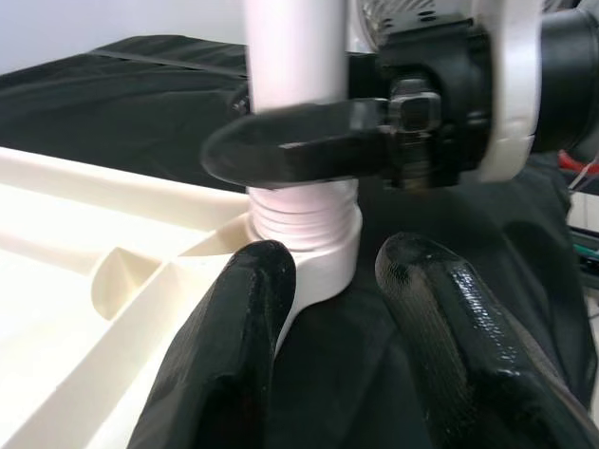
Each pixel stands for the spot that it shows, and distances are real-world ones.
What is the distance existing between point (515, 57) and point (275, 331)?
100 millimetres

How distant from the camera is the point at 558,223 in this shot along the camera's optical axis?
0.220m

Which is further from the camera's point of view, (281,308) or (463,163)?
(463,163)

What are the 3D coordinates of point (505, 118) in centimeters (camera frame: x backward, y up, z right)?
(-11.1, 3.1, 6.0)

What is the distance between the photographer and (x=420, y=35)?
115 millimetres

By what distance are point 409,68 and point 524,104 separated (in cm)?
3.4

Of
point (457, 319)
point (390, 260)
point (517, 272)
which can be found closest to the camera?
point (457, 319)

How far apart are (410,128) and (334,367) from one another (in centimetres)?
9.7

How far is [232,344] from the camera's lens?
0.198ft

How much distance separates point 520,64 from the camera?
0.107 meters

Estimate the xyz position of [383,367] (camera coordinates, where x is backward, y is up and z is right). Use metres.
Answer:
(-0.153, -0.057, 0.033)

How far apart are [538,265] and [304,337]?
5.05 inches

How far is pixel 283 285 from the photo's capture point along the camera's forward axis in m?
0.086

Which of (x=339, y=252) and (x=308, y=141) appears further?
(x=339, y=252)

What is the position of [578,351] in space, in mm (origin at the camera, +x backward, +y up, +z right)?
(-160, -54, 118)

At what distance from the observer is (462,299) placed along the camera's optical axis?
6.4 centimetres

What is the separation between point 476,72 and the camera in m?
0.110

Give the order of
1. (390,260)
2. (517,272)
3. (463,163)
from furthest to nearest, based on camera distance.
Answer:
(517,272) → (463,163) → (390,260)

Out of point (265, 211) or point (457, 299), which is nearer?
point (457, 299)

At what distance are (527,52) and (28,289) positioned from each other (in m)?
0.221

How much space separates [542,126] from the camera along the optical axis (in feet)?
0.388

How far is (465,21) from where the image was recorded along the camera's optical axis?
4.53 inches
